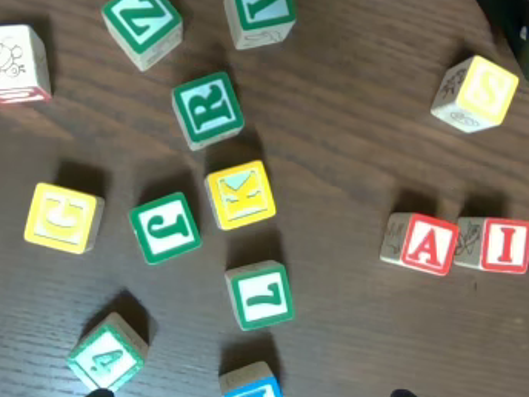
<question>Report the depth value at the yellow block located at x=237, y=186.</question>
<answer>About 25.8 centimeters from the camera.</answer>
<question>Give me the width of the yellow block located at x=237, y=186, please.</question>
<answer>About 3.1 centimeters, judging by the image.</answer>
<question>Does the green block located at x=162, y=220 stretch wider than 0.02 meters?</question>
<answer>Yep.</answer>
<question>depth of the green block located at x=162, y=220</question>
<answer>Estimated at 25.4 centimeters.</answer>
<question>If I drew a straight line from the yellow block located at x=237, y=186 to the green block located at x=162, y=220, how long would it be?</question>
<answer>It's about 4.2 centimeters.</answer>
